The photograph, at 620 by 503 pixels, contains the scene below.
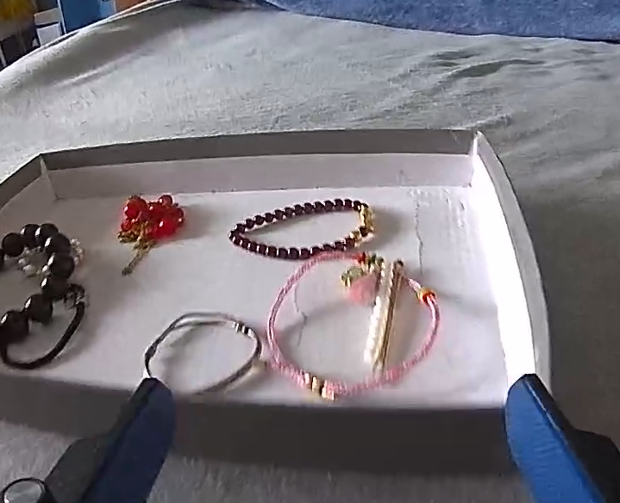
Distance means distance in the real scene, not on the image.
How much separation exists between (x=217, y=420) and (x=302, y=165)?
0.189 metres

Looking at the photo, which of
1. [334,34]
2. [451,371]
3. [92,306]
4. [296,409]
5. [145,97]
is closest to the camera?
[296,409]

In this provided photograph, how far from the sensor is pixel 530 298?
175mm

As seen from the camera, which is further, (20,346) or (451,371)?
(20,346)

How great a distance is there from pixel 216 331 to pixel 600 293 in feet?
0.574

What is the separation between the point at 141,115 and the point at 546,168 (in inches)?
14.14

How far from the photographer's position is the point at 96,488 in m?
0.074

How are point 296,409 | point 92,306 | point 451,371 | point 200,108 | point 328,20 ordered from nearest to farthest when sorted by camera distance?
point 296,409
point 451,371
point 92,306
point 200,108
point 328,20

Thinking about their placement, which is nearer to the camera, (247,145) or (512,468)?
(512,468)

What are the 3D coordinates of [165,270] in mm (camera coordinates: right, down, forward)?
(-75, 10, 266)

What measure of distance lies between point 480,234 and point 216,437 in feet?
0.551

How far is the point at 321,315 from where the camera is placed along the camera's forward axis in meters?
0.225

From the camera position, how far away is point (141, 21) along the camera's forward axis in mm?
796

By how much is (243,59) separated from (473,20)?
386 mm

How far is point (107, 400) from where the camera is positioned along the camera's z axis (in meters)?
0.156

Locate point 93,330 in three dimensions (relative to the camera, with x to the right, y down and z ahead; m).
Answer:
(-0.102, 0.037, 0.233)

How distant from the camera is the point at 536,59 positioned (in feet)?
1.792

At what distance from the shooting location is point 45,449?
0.579 feet

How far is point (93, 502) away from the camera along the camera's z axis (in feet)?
0.237

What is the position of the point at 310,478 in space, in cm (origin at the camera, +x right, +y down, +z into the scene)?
(0.0, 7.4, 16.2)

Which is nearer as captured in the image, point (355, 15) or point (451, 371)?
point (451, 371)

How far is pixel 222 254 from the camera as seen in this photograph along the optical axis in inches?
10.70

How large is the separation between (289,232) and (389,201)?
59 mm
